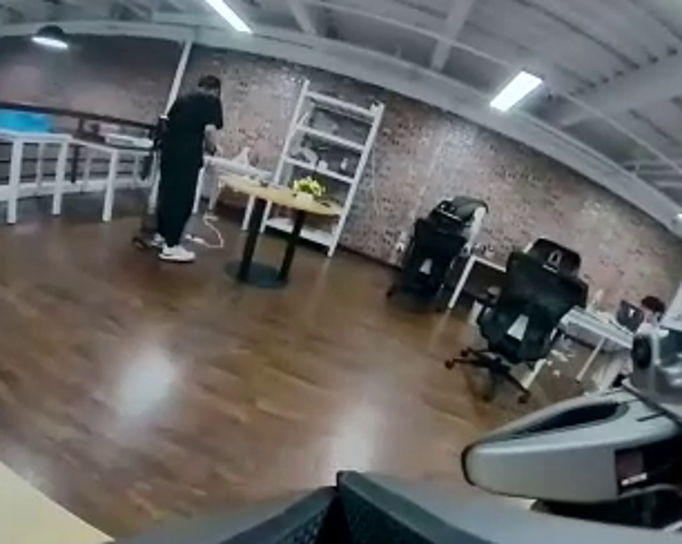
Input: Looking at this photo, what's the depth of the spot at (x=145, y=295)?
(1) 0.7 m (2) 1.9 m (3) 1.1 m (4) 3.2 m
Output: 2
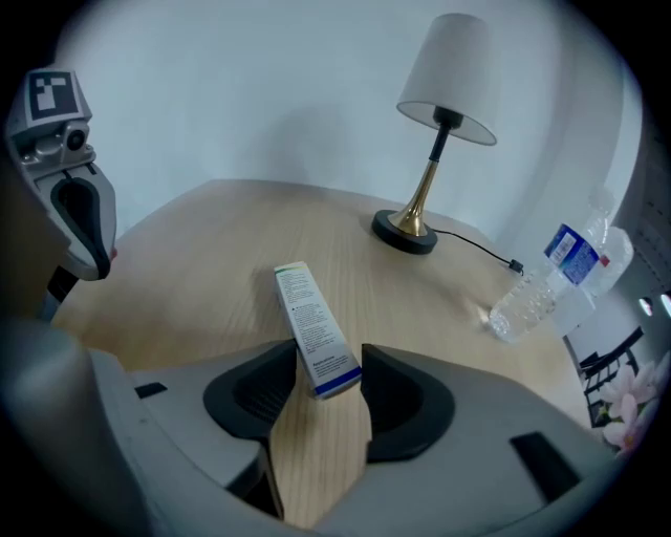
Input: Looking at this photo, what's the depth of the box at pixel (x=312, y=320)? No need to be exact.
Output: 0.1 m
